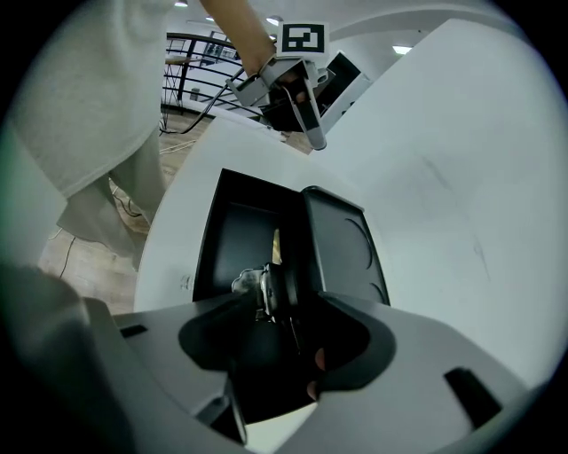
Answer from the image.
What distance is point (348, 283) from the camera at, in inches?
5.8 in.

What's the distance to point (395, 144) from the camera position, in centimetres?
41.8 cm.

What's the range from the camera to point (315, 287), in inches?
5.0 in.

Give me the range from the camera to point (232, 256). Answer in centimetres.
15.9 cm.

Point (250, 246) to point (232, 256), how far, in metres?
0.028 m.

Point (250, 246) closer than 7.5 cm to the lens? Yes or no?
No.

